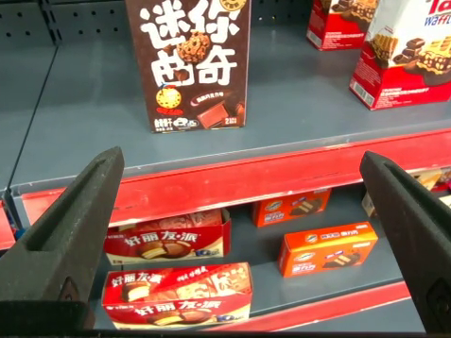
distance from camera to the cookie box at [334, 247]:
0.58 meters
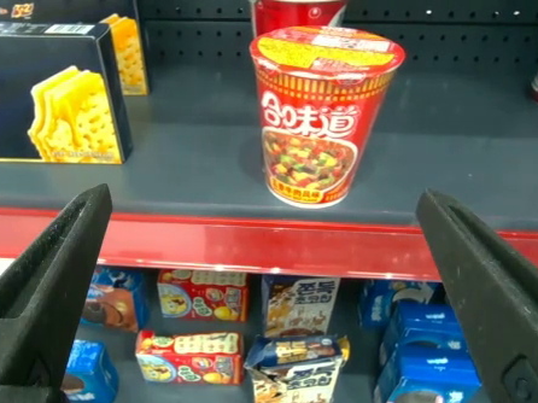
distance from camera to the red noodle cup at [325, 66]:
0.23 meters
